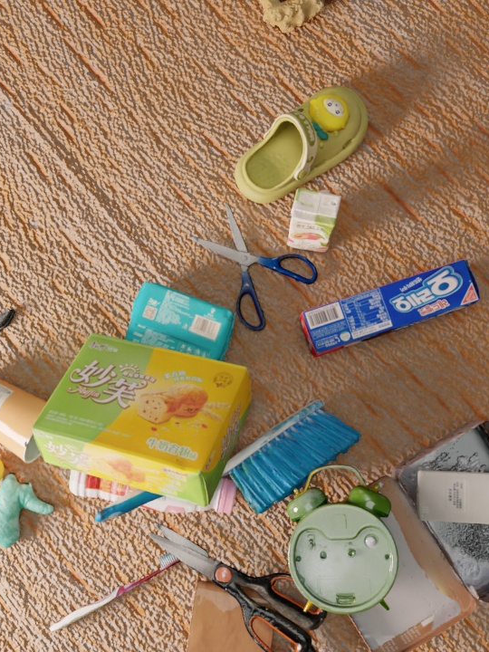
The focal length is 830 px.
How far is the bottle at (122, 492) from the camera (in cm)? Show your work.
Edges: (69, 490), (236, 497)
Actual size across the view ≈ 20.1 cm
Apparent size = √((236 - 69)² + (497 - 490)²) = 167 px
Distance = focal length × actual size / apparent size = 830 × 20.1 / 167 = 99.9 cm
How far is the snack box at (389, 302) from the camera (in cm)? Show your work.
Edges: (304, 335), (475, 278)
Actual size across the view ≈ 21.8 cm
Apparent size = √((475 - 304)² + (335 - 278)²) = 180 px
Distance = focal length × actual size / apparent size = 830 × 21.8 / 180 = 100.5 cm
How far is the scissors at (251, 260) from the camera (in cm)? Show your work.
Edges: (225, 204), (301, 282)
Actual size across the view ≈ 13.8 cm
Apparent size = √((301 - 225)² + (282 - 204)²) = 109 px
Distance = focal length × actual size / apparent size = 830 × 13.8 / 109 = 105.1 cm
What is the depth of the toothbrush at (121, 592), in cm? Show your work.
Edges: (52, 630), (174, 557)
Actual size across the view ≈ 17.3 cm
Apparent size = √((174 - 52)² + (630 - 557)²) = 142 px
Distance = focal length × actual size / apparent size = 830 × 17.3 / 142 = 101.1 cm
